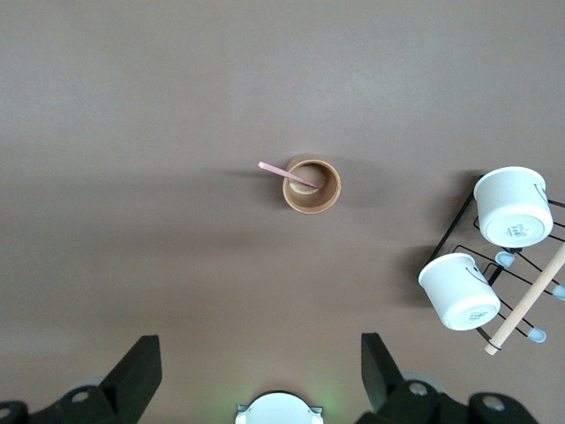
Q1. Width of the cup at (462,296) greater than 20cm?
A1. no

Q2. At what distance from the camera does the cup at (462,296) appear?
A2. 19.3in

